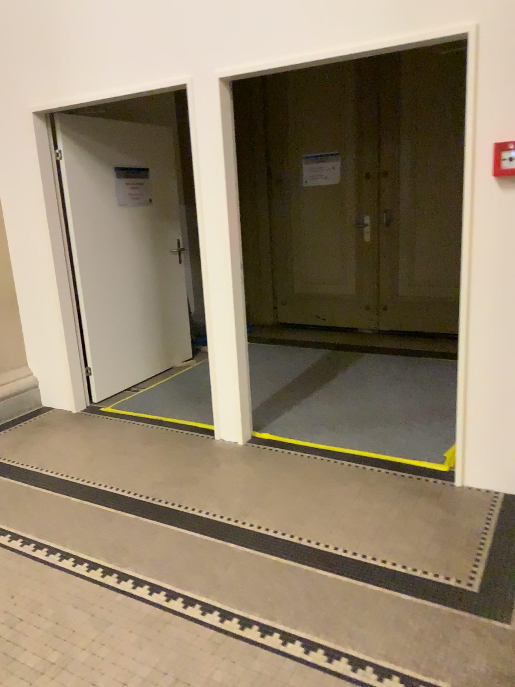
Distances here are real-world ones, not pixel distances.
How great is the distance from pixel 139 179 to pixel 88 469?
7.69ft

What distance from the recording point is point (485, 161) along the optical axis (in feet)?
7.70

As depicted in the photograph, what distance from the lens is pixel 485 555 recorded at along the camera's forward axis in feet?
7.21

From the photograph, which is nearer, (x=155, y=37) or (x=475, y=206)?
(x=475, y=206)

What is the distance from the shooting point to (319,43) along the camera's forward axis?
2.60 meters

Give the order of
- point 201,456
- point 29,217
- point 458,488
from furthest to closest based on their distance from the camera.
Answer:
point 29,217 > point 201,456 > point 458,488

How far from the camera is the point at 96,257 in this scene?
4.09 m

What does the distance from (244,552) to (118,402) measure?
2.10 meters

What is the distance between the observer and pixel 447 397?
148 inches

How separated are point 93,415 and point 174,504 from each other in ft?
4.74

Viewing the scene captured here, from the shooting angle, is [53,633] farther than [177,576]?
No

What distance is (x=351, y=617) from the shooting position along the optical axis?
1921 mm

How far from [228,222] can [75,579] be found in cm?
186

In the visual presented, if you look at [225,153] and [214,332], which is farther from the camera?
[214,332]

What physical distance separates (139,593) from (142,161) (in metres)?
3.31

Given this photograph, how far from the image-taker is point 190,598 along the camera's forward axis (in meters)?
2.06

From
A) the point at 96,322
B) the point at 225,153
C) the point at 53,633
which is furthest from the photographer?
the point at 96,322

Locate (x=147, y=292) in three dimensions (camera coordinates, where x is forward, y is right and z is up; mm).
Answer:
(4617, -884, 353)

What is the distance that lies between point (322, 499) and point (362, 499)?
188mm

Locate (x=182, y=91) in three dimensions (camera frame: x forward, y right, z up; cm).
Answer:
(318, -41, 137)

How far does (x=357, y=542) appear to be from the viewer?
2334 mm

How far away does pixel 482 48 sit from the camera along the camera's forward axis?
89.7 inches

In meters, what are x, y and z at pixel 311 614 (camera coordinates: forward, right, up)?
(1.94, 0.19, -0.95)
